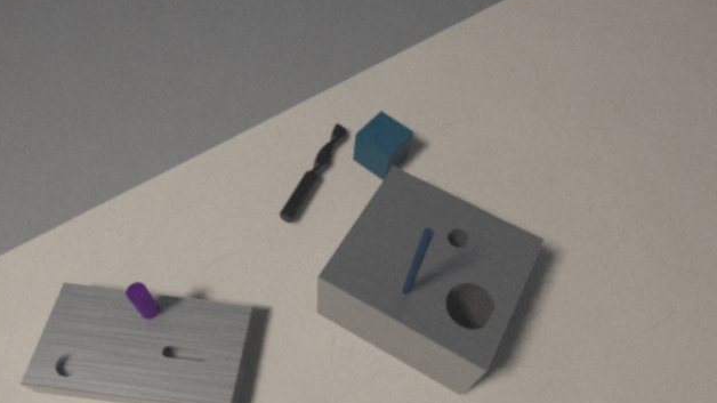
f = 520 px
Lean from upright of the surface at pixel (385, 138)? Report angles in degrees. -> 90
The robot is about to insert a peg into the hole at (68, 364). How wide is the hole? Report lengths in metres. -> 0.014
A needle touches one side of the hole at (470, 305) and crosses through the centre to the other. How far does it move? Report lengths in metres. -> 0.027
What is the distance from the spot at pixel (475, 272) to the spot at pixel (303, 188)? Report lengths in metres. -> 0.136
